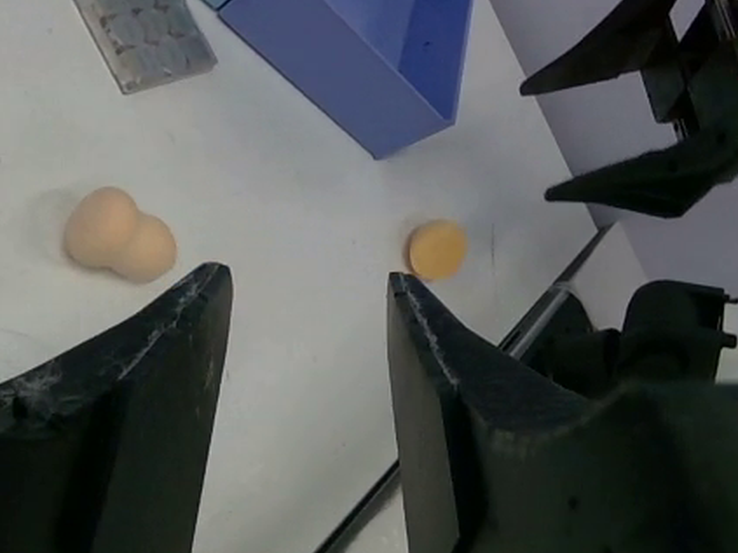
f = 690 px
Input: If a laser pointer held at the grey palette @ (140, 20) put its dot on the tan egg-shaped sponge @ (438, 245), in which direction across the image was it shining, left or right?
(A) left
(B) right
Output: (B) right
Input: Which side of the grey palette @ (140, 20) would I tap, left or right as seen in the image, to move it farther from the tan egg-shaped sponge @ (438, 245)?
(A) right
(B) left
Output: (A) right
